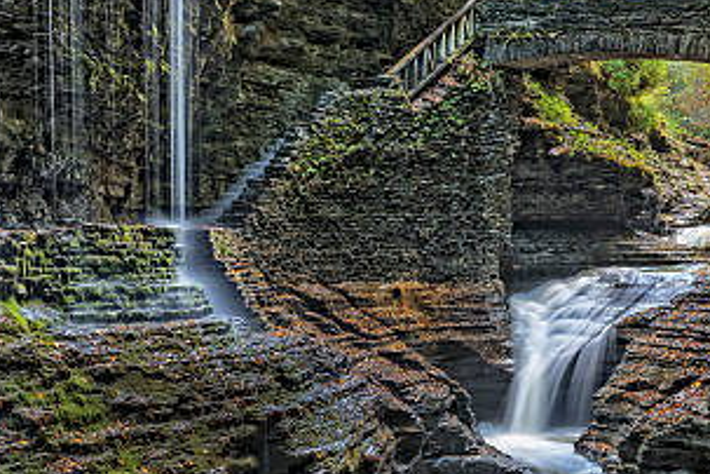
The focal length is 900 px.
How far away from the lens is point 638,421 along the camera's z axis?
11997mm

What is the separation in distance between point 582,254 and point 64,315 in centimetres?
1587

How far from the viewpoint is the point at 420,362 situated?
53.3 feet

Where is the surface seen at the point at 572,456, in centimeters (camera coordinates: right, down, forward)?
(362, 364, 1502)

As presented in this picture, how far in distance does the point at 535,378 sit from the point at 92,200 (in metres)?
9.51

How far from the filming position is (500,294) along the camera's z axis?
19030mm

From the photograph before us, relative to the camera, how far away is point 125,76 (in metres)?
13.0

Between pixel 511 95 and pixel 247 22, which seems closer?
pixel 247 22

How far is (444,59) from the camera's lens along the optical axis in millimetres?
19627

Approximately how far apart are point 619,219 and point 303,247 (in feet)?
29.9

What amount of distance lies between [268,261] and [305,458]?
8.07 metres

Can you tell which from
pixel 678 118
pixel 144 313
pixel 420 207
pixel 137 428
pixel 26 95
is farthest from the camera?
pixel 678 118

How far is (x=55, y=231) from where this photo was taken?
9.61 m

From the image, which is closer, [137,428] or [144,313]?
[137,428]

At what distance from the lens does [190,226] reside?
14991 millimetres

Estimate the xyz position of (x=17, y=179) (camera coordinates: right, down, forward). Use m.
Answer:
(-4.35, -0.74, 11.62)

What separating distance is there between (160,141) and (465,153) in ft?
24.2

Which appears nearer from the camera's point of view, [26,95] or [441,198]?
[26,95]

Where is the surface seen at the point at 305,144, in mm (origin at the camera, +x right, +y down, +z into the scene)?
(-944, -1775, 17347)

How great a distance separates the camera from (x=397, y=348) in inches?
646

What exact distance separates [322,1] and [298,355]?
36.7ft

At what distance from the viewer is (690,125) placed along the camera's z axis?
34701 mm

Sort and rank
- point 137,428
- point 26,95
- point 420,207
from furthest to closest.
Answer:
point 420,207 → point 26,95 → point 137,428
